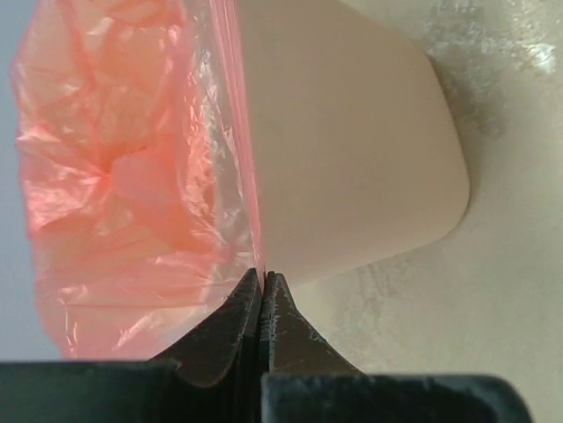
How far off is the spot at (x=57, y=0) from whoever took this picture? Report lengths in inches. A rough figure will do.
About 10 in.
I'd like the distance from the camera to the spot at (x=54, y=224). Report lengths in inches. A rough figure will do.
Somewhere near 11 in.
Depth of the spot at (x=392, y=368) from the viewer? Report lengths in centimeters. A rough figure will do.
The spot at (x=392, y=368) sits about 41 cm away.
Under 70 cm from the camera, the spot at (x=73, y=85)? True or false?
true
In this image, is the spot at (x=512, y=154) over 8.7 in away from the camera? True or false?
true
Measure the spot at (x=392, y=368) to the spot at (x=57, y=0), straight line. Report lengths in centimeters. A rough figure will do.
Around 39 cm.
